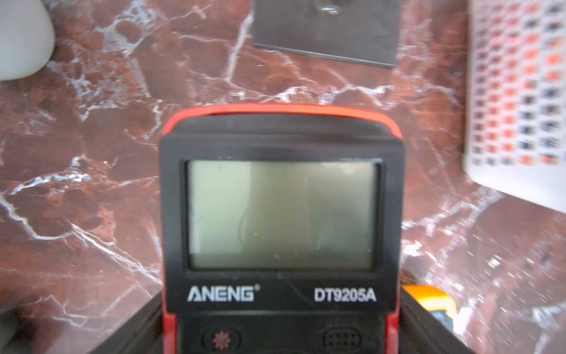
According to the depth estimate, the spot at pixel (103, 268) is sixteen centimetres from the camera.
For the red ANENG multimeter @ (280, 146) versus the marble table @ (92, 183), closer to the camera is the red ANENG multimeter.
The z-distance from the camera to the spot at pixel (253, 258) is seven centimetres.
